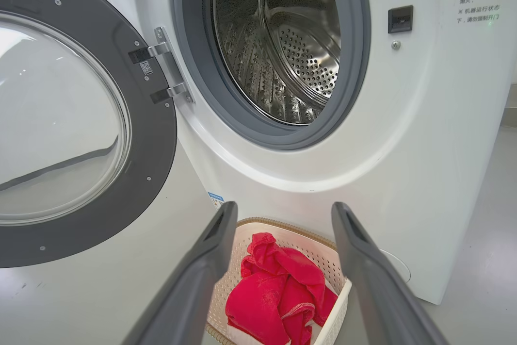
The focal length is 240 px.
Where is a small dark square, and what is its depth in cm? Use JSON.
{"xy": [400, 14], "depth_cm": 23.5}
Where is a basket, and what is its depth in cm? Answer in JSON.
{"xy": [314, 246], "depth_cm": 50.1}
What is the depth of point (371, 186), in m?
0.360
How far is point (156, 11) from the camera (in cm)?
41.8
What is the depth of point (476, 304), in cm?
45.2
